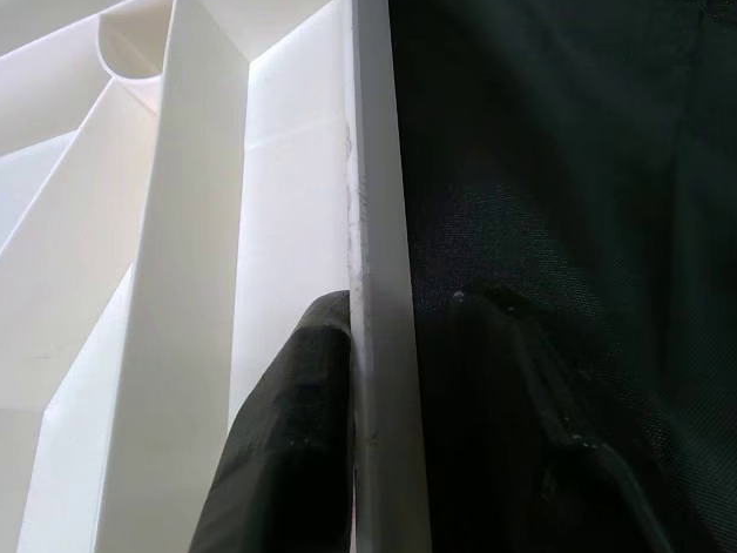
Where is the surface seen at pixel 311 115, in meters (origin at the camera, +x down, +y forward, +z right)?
(-0.053, 0.159, -0.019)

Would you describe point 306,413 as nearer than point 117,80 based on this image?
Yes

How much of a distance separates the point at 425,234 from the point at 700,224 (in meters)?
0.07

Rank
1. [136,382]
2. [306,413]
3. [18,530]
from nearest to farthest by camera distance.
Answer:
[306,413]
[136,382]
[18,530]

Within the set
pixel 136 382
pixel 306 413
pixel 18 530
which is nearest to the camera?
pixel 306 413

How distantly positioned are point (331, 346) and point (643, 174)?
0.09m

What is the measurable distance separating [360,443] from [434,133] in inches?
4.04

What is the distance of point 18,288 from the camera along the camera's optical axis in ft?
0.50

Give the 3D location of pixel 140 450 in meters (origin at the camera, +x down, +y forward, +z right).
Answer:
(0.036, 0.100, -0.047)

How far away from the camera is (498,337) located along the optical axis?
75 millimetres

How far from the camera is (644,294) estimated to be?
0.10 metres

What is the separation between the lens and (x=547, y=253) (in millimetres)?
116

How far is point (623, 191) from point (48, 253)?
172 millimetres

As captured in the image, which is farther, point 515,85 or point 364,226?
point 515,85

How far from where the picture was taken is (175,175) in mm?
133

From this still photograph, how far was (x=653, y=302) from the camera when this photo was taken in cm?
10.4

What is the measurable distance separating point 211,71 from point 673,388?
16.0 cm

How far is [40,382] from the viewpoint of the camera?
163 mm

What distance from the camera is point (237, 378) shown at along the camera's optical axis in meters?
0.14

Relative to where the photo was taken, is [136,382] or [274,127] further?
[274,127]

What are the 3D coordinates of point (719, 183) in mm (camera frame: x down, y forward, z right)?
(-22, 111, 82)

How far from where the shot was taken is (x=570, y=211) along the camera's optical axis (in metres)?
0.12

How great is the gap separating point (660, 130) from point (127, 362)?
138mm
